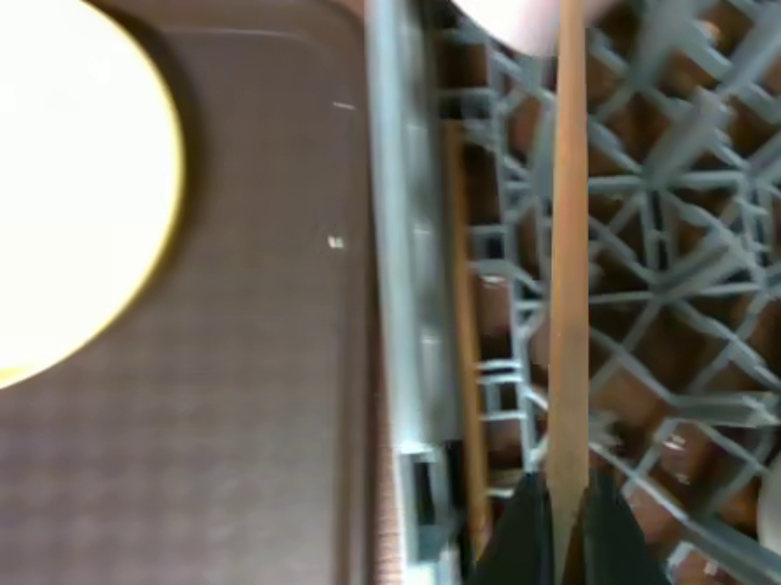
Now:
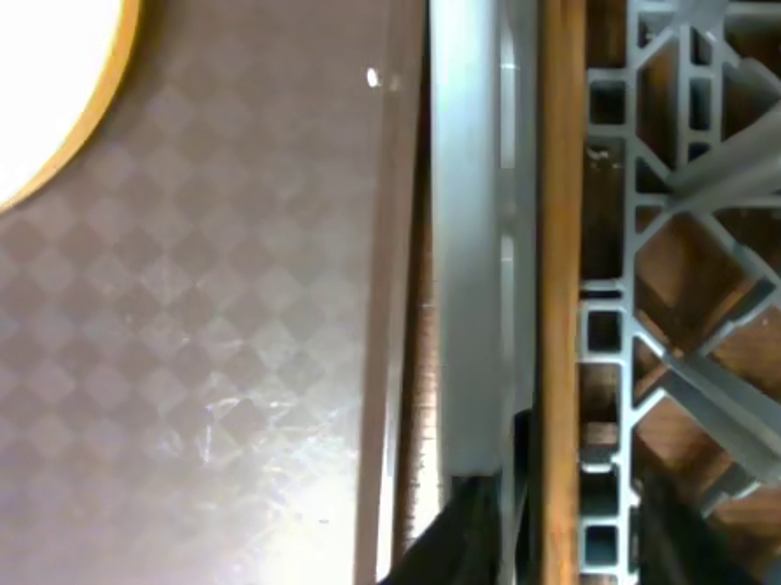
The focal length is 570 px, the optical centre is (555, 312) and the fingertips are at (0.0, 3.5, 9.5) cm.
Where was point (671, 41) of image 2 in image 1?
[531, 206]
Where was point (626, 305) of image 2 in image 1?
[519, 376]
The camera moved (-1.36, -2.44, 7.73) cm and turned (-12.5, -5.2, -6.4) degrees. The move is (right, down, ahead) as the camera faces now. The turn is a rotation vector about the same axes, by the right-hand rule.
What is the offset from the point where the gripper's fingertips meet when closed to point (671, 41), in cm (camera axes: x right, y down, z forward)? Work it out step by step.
Match in image 1: (531, 206)
Lens distortion: small
Corrected for the turn = (531, 206) rotated by (12.5, 5.2, 6.4) degrees = (603, 70)
Shift in x = 603 - 671 = -68 px
Pixels from centre = 603 - 555 = 48 px
Depth = (focal length * move right - pixels from centre * move ahead) / shift = (570 * (-1.36) - 48 * 7.73) / (-68) = (-775.2 - 371.04) / (-68) = -1146.24 / (-68) = 16.9 cm
Right of the camera = (x - centre x) * depth / focal length = (671 - 555) * 16.9 / 570 = 3.4 cm
Down from the camera = (y - centre y) * depth / focal length = (41 - 312) * 16.9 / 570 = -8.0 cm
From the fingertips = (right, down, depth) - fingertips = (3.4, -8.0, 16.9) - (0.0, 3.5, 9.5) = (3.4, -11.5, 7.4) cm
Between the fingers? no
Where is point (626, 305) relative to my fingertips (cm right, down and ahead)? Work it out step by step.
Match in image 1: (519, 376)
Lens distortion: small
Corrected for the turn = (519, 376) rotated by (12.5, 5.2, 6.4) degrees = (571, 250)
Shift in x = 571 - 626 = -55 px
Pixels from centre = 571 - 555 = 16 px
Depth = (focal length * move right - pixels from centre * move ahead) / shift = (570 * (-1.36) - 16 * 7.73) / (-55) = (-775.2 - 123.68) / (-55) = -898.88 / (-55) = 16.3 cm
Right of the camera = (x - centre x) * depth / focal length = (626 - 555) * 16.3 / 570 = 2.0 cm
Down from the camera = (y - centre y) * depth / focal length = (305 - 312) * 16.3 / 570 = -0.2 cm
From the fingertips = (right, down, depth) - fingertips = (2.0, -0.2, 16.3) - (0.0, 3.5, 9.5) = (2.0, -3.7, 6.8) cm
Between the fingers? no
